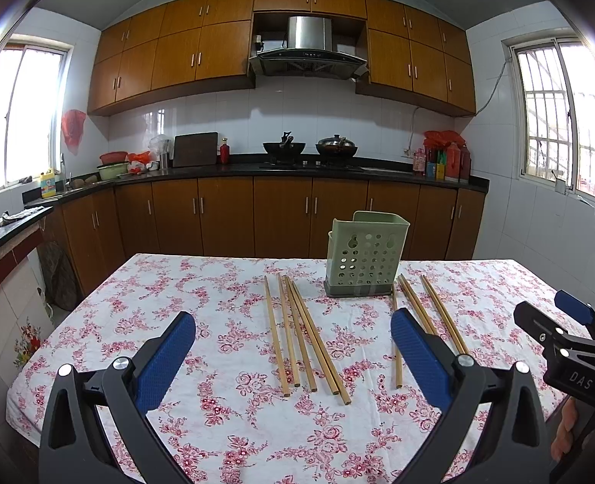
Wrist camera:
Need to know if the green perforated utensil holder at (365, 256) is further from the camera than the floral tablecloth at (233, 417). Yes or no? Yes
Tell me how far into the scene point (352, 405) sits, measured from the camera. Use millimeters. Roughly 210 millimeters
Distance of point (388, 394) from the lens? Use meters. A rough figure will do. Roughly 0.22 meters
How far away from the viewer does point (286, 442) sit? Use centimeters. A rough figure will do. Roughly 17 centimeters
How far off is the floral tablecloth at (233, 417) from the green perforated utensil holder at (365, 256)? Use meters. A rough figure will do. Roughly 0.31 meters
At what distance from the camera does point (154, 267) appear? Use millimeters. Roughly 475 millimeters
